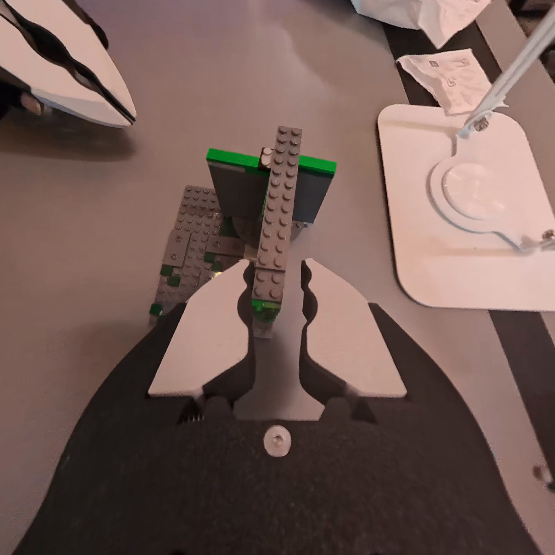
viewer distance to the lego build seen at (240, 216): 20.1 cm
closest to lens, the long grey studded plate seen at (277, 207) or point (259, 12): The long grey studded plate seen at (277, 207)
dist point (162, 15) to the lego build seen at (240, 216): 29.8 cm
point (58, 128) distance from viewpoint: 22.9 cm
